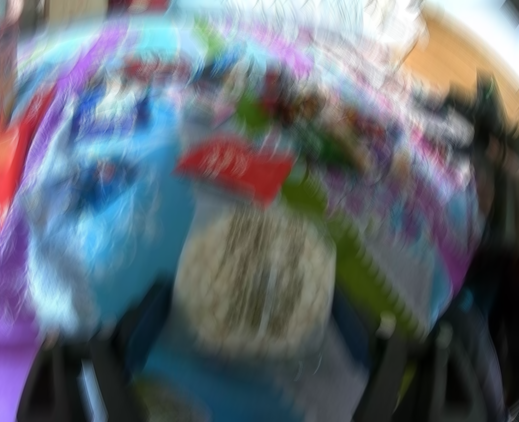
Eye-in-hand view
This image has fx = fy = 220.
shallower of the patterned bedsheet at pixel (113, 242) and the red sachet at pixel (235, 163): the patterned bedsheet
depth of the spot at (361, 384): 95 mm
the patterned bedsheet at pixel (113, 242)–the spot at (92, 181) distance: 38 mm
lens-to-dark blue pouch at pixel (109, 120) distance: 148 mm
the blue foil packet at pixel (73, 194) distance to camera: 91 mm
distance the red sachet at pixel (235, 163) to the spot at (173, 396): 138 mm
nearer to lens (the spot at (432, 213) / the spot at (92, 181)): the spot at (92, 181)
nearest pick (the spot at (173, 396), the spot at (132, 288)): the spot at (173, 396)
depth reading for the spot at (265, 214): 105 mm
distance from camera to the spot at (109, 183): 111 mm
